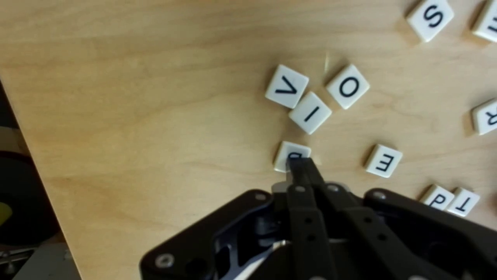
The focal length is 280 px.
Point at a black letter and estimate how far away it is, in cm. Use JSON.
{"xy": [427, 18], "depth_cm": 14.8}
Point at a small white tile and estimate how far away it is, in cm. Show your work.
Position in the image: (311, 112)
Endpoints: (299, 125), (321, 101)
Apparent size = sqrt((321 - 299)^2 + (125 - 101)^2) = 33 px
Physical size: about 1.8 cm
Distance = focal length * physical size / apparent size = 280 * 1.8 / 33 = 15.3 cm
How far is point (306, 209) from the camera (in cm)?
10.5
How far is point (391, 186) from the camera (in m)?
0.192
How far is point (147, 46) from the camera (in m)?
0.138
